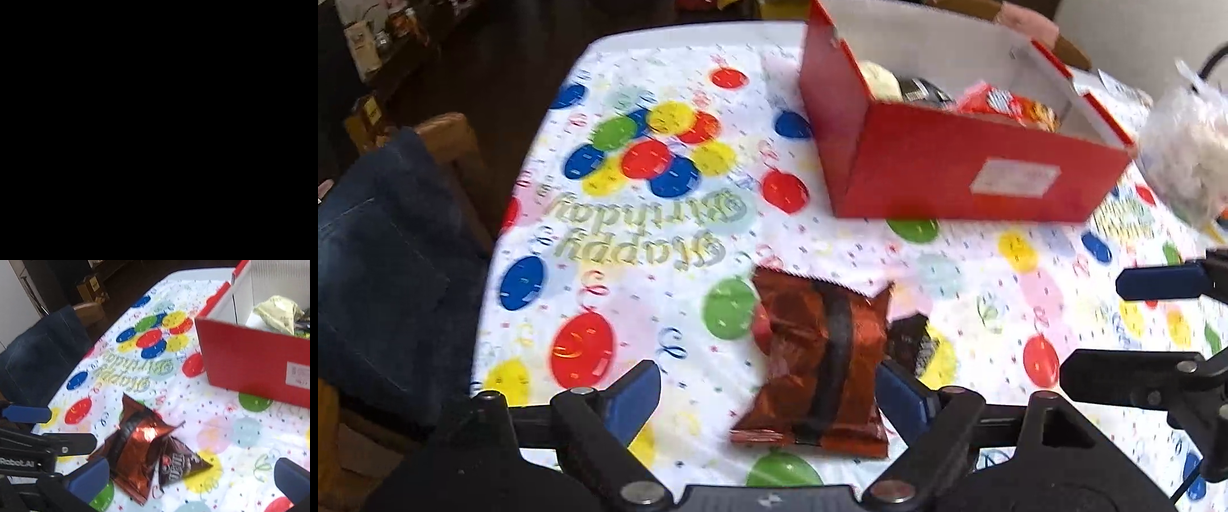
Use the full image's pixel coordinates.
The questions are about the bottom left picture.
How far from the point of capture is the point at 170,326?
18.17 inches

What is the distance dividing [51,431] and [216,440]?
9.93 inches

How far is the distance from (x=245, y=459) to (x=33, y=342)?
0.533 meters

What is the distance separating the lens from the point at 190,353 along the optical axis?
390 mm

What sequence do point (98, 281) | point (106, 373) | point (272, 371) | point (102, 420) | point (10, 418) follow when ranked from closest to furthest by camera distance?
point (10, 418)
point (272, 371)
point (102, 420)
point (106, 373)
point (98, 281)

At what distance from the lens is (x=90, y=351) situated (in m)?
0.489

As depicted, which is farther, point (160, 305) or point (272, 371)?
point (160, 305)

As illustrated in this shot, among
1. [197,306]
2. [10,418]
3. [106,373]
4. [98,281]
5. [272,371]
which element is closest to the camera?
[10,418]

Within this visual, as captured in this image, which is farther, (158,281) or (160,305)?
(158,281)

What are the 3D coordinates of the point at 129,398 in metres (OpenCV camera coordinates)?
(-0.030, 0.014, 0.298)

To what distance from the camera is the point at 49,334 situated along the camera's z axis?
59.0cm

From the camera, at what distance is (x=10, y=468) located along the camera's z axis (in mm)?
140

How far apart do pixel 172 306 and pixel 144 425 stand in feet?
1.046

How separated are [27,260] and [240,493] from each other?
2510mm

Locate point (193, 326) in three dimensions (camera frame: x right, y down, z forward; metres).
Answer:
(0.065, -0.105, 0.439)

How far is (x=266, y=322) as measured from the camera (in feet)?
1.163

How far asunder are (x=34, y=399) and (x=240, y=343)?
1.615ft

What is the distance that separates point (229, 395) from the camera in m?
0.315

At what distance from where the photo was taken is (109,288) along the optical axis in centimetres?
262.8

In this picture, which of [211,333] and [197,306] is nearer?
[211,333]

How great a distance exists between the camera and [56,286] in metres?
2.077

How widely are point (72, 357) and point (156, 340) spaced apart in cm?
28.2

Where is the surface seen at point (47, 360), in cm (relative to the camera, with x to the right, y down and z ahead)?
(-26.3, -6.5, 59.0)
